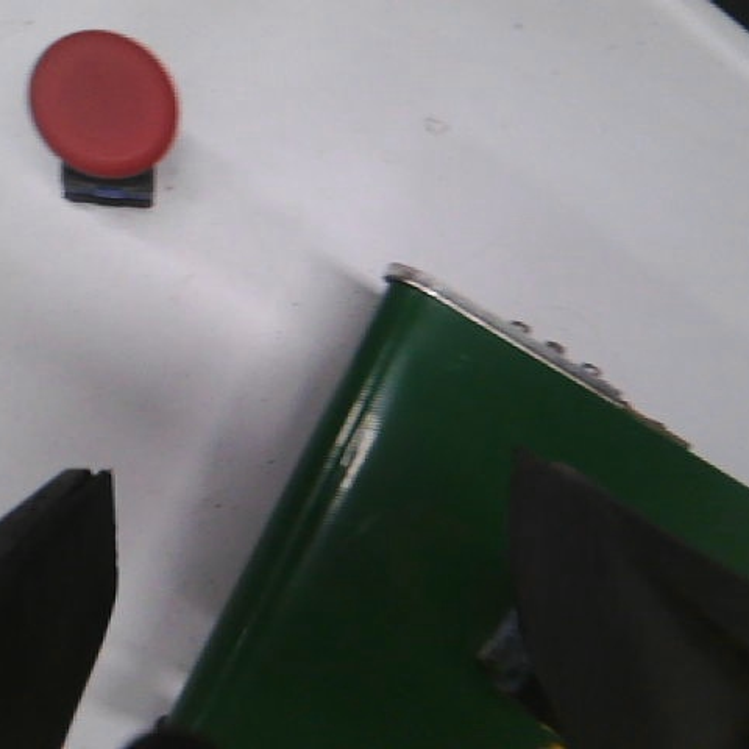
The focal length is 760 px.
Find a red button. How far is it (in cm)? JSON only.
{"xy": [103, 105], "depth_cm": 20.2}
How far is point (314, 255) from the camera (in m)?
0.293
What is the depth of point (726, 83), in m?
0.336
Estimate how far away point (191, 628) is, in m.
0.284
